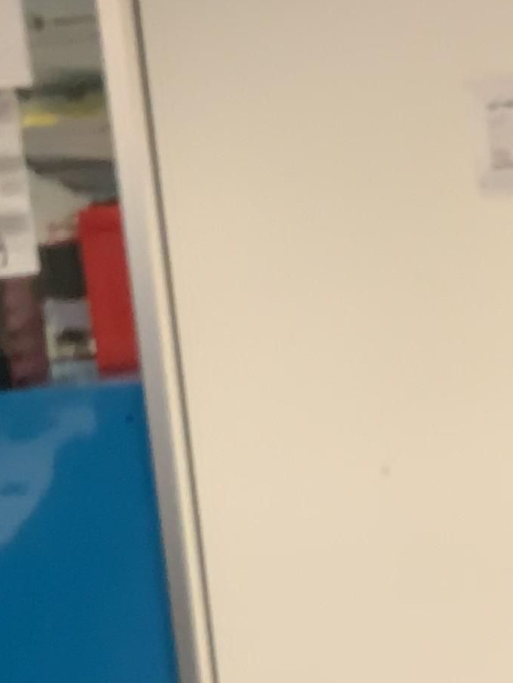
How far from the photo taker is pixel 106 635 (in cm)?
225

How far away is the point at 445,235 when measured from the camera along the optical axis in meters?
2.19

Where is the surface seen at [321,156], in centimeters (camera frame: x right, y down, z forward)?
(11, -32, 217)

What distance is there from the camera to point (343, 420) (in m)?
2.20

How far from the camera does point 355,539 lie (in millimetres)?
2216

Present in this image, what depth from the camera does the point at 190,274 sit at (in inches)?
85.7

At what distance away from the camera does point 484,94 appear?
217 centimetres

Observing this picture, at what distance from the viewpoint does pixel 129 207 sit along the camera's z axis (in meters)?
2.19

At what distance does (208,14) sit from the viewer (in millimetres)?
2149

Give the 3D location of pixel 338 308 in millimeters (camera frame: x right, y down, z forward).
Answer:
(145, -58, 2191)

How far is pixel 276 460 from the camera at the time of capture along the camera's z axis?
2.20m

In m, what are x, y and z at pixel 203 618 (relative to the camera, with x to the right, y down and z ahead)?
(-0.10, 0.50, 2.21)
